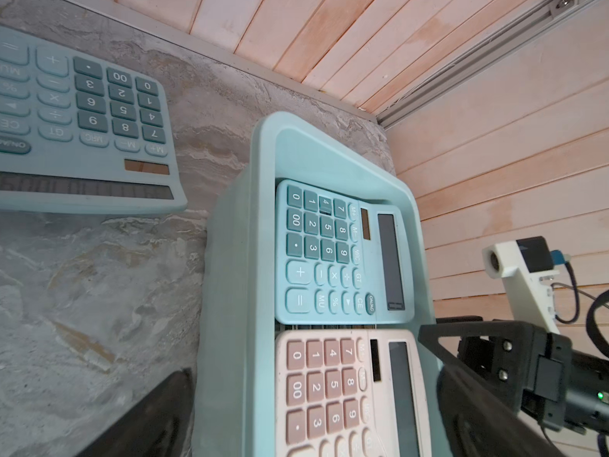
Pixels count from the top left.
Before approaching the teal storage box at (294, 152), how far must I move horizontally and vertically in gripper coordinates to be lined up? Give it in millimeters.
15 mm to the left and 49 mm up
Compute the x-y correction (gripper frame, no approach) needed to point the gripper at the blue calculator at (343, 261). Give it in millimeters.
25 mm to the right and 38 mm down
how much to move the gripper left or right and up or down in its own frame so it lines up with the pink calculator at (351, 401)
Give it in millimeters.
26 mm to the right and 96 mm down
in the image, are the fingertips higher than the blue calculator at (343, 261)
no
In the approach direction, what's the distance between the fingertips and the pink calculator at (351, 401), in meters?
0.051 m
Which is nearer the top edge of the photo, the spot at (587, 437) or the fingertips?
the fingertips
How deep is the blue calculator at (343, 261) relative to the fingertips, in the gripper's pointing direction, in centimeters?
13.0 cm
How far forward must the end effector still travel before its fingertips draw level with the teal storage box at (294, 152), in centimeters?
13.9 cm
